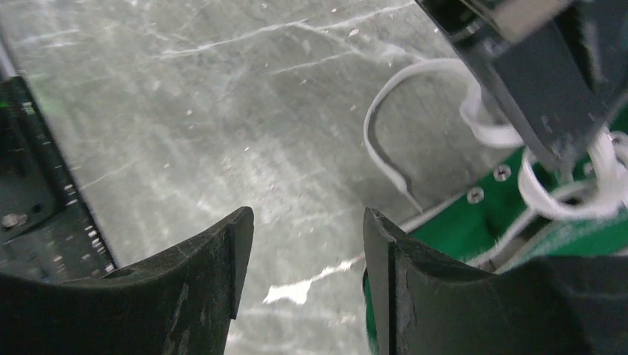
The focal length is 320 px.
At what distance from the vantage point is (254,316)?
239mm

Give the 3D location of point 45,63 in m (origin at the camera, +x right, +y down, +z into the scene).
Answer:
(-0.224, -0.091, 0.259)

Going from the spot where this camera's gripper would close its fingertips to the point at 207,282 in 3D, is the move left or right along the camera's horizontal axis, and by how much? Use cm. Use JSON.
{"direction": "left", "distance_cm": 2.6}

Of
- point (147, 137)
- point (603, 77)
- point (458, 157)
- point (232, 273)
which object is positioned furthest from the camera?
point (147, 137)

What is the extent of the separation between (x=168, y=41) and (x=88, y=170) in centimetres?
12.4

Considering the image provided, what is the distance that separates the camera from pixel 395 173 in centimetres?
21.1

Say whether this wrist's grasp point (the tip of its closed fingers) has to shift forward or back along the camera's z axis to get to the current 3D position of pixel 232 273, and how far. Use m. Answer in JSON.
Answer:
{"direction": "back", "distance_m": 0.033}

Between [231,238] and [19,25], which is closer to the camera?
[231,238]

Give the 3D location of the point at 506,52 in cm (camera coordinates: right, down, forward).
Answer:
(4.5, -3.0, 7.6)

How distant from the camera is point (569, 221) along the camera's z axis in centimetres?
14.1

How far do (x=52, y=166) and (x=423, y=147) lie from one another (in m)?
0.294

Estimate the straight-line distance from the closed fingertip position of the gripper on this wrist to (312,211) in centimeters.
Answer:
7.5

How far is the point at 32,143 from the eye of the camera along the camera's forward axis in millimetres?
260

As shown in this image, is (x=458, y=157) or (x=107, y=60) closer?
(x=458, y=157)

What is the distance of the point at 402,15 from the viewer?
0.203 m

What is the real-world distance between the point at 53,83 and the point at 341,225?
0.852ft

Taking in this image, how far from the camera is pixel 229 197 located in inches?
9.29

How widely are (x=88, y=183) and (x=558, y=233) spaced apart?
31.9 centimetres

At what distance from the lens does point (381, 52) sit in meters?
0.207

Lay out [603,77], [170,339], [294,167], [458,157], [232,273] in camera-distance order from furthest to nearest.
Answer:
1. [294,167]
2. [458,157]
3. [232,273]
4. [603,77]
5. [170,339]

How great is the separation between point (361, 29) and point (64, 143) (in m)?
0.253

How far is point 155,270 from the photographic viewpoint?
0.079 meters

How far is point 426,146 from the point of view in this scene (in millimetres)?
206

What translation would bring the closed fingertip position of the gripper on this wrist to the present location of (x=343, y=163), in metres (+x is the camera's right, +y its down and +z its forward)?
(0.022, -0.027, 0.068)

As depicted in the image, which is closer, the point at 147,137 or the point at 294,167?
the point at 294,167

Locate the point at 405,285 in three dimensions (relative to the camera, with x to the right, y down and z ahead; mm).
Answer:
(20, 26, 75)

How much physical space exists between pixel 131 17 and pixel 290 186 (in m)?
0.177
